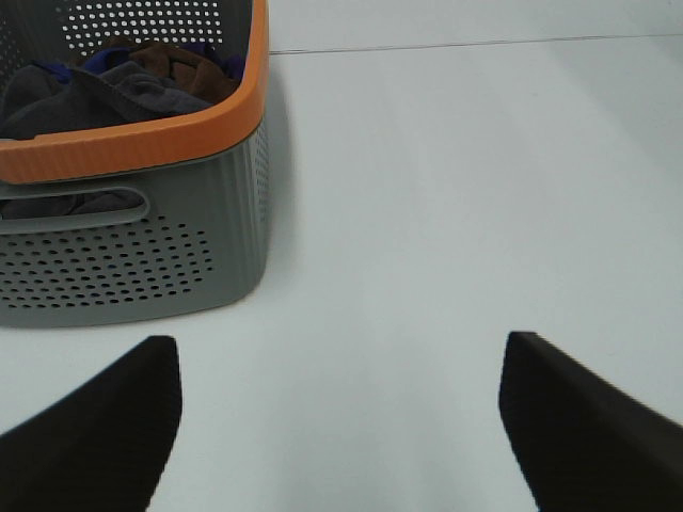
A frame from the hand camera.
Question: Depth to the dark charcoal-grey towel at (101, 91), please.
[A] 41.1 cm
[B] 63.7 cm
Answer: A

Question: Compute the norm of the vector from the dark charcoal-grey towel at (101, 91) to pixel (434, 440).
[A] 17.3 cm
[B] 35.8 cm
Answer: B

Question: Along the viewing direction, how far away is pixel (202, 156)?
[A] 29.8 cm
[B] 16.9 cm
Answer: A

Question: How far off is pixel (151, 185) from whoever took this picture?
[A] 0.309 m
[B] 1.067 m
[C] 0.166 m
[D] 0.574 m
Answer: A

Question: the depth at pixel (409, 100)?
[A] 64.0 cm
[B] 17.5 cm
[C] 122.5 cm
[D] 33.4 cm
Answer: A

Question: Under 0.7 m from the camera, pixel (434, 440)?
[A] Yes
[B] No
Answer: A

